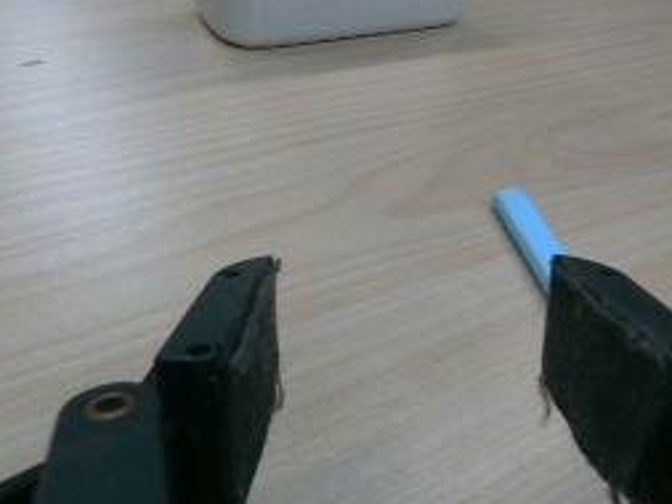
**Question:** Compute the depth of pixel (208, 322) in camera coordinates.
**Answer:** about 79 millimetres

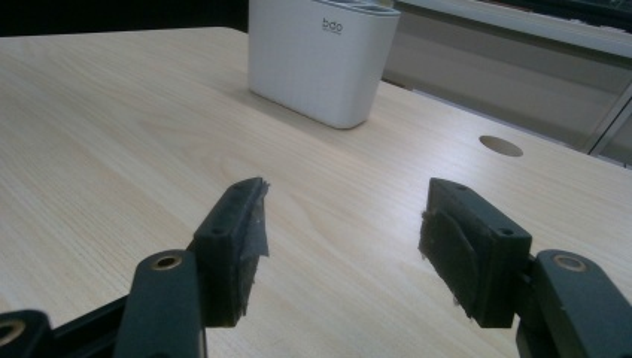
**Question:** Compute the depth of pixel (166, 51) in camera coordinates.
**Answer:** about 433 millimetres

